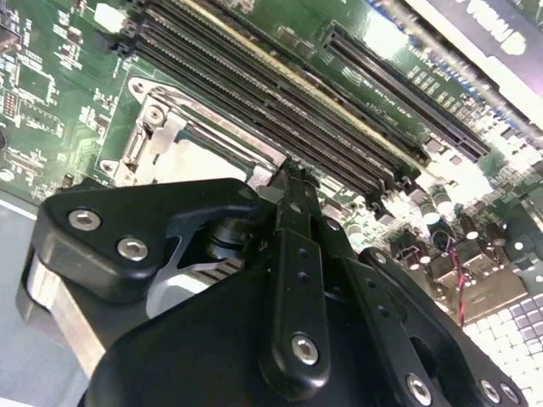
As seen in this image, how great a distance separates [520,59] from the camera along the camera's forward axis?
0.069 meters

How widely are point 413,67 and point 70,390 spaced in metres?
0.224

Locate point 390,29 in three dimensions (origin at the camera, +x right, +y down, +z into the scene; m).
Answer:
(0.047, -0.068, 0.130)

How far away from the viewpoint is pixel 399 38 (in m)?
0.132

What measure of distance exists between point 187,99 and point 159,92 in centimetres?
1.3

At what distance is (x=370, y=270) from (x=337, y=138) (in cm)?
8.1

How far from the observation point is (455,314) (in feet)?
0.632

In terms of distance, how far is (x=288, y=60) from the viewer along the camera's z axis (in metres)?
0.140

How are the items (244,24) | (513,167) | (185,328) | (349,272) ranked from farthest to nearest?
1. (513,167)
2. (244,24)
3. (349,272)
4. (185,328)

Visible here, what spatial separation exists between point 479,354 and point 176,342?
77 millimetres

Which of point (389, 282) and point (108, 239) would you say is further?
point (389, 282)

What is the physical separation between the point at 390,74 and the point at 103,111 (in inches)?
5.35

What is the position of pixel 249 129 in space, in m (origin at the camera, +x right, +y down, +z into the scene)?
(-0.010, -0.035, 0.164)

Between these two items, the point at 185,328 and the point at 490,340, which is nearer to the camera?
the point at 185,328

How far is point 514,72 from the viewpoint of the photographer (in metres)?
0.071

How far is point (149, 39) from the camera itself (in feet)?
0.461

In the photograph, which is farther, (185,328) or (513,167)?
(513,167)

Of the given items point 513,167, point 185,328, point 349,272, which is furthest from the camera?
point 513,167

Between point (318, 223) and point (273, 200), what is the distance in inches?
0.76

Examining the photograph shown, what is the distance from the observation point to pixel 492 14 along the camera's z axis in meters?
0.066

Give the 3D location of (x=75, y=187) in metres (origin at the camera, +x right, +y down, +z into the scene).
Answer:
(-0.114, -0.008, 0.196)

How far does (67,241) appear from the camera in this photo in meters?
0.065

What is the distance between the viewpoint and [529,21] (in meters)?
0.066
